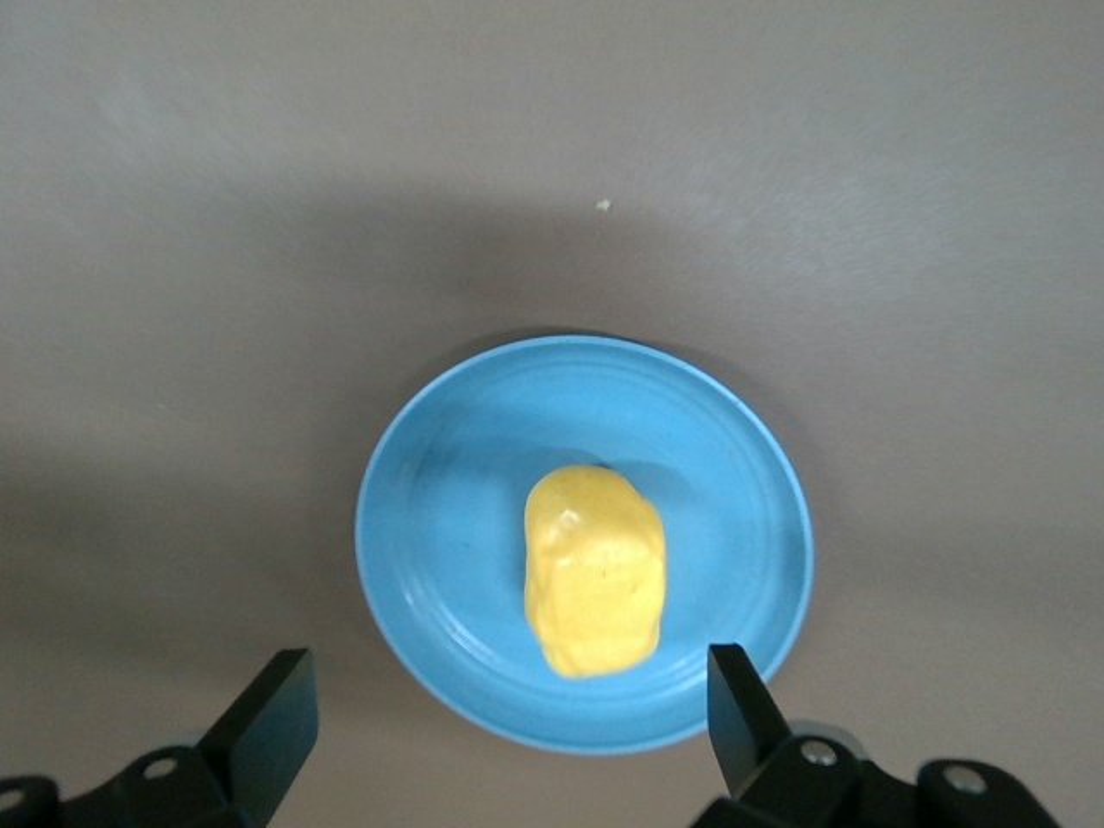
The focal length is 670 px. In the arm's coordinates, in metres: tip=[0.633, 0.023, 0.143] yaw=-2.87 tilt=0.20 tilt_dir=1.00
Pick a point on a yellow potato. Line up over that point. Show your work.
Yellow potato: pixel (595, 551)
Spot straight below the gripper: (570, 489)
Gap right in the picture ≈ 0.012 m
Gap up in the picture ≈ -0.019 m
Picture right, in the arm's axes = (cos(yaw), sin(yaw)) = (cos(-2.87), sin(-2.87)) = (-0.963, -0.268)
Picture up, in the arm's axes = (-sin(yaw), cos(yaw)) = (0.268, -0.963)
Move = gap right · picture right + gap up · picture up = 0.012 · (-0.963, -0.268) + (-0.019) · (0.268, -0.963) = (-0.017, 0.015) m
New position = tip + move = (0.633, 0.023) + (-0.017, 0.015) = (0.616, 0.038) m
Distance to move = √((-0.017)² + 0.015²) = 0.023 m
Already lined up (within 0.02 m)? 0.023 ≥ 0.02, so no
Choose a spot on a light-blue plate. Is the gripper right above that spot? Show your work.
Light-blue plate: pixel (535, 406)
Spot straight below the gripper: (570, 489)
Gap right in the picture ≈ -0.019 m
Gap up in the picture ≈ 0.028 m
Picture right, in the arm's axes = (cos(yaw), sin(yaw)) = (cos(-2.87), sin(-2.87)) = (-0.963, -0.268)
Picture up, in the arm's axes = (-sin(yaw), cos(yaw)) = (0.268, -0.963)
Move = gap right · picture right + gap up · picture up = -0.019 · (-0.963, -0.268) + 0.028 · (0.268, -0.963) = (0.026, -0.022) m
New position = tip + move = (0.633, 0.023) + (0.026, -0.022) = (0.659, 0.001) m
Distance to move = √(0.026² + (-0.022)²) = 0.034 m
Lined up (within 0.02 m)? 0.034 ≥ 0.02, so no
